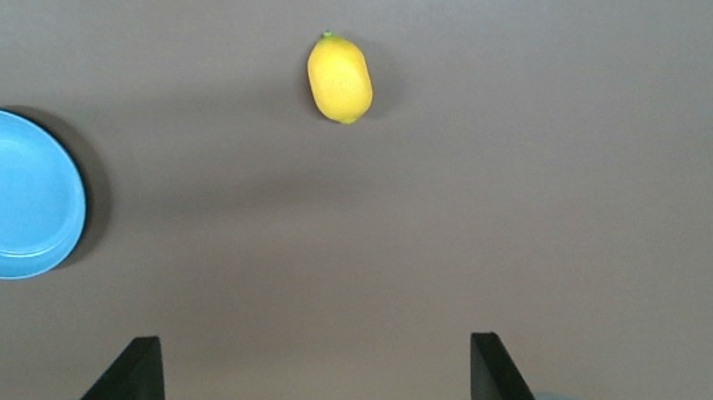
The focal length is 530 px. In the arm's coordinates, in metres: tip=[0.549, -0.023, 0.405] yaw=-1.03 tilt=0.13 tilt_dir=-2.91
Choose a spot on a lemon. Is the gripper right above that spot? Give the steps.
Lemon: pixel (341, 87)
Spot straight below the gripper: (352, 120)
Offset right in the image ≈ -0.010 m
Offset up in the image ≈ 0.035 m
Image right, in the arm's axes = (cos(yaw), sin(yaw)) = (cos(-1.03), sin(-1.03)) = (0.515, -0.857)
Image up, in the arm's axes = (-sin(yaw), cos(yaw)) = (0.857, 0.515)
Move = offset right * image right + offset up * image up = -0.010 * (0.515, -0.857) + 0.035 * (0.857, 0.515) = (0.025, 0.027) m
Goal = tip + move = (0.549, -0.023) + (0.025, 0.027) = (0.574, 0.004) m
Distance to move = sqrt(0.025^2 + 0.027^2) = 0.037 m
Lined up (within 0.02 m)? 0.037 >= 0.02, so no
